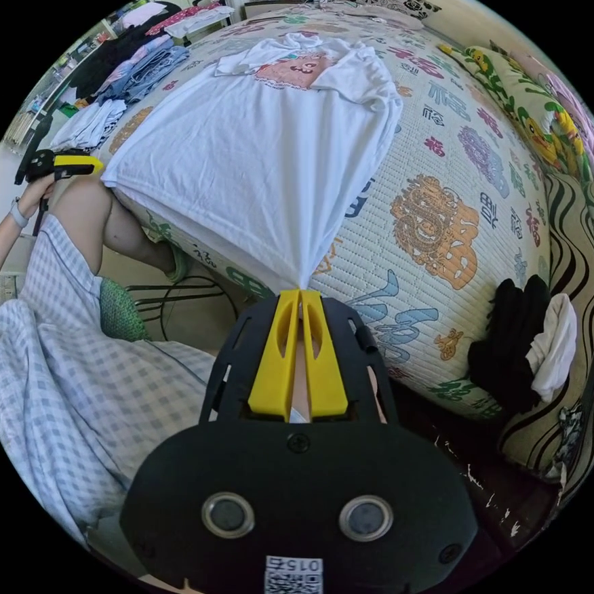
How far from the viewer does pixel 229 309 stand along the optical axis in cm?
70.9

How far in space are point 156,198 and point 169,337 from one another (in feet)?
2.18

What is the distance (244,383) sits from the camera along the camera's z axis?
6.6cm

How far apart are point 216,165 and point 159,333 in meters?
0.75

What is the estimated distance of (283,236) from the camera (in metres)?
0.21

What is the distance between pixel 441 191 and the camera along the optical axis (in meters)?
0.20

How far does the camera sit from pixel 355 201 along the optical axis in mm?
210

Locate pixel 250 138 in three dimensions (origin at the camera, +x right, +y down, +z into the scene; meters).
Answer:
(-0.067, -0.223, 0.211)

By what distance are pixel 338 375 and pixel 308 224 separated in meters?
0.18

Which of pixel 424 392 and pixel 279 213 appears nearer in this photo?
pixel 279 213

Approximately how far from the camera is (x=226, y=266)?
26.7 centimetres

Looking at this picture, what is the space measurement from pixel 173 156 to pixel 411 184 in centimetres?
35.8

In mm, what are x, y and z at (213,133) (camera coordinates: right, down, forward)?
(-129, -248, 212)

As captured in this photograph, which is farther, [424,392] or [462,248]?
[424,392]

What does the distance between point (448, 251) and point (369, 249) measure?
0.12 m

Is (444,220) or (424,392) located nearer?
(444,220)

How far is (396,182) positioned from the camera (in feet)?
0.68

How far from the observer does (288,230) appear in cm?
21.2

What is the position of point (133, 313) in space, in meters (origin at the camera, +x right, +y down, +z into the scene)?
(-0.257, 0.026, 0.236)

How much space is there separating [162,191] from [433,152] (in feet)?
1.40

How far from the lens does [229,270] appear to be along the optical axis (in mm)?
275
